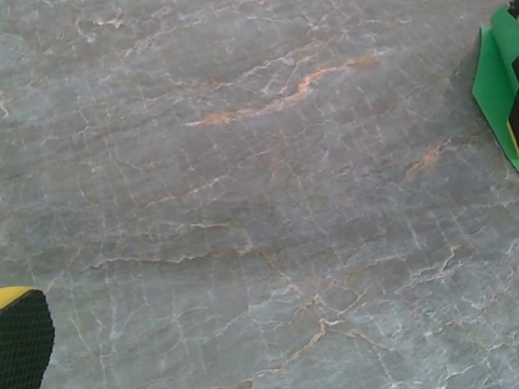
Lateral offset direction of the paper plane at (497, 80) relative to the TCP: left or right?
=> right
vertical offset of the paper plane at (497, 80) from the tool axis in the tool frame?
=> down 73 mm
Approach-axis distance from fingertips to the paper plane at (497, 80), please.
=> around 333 mm
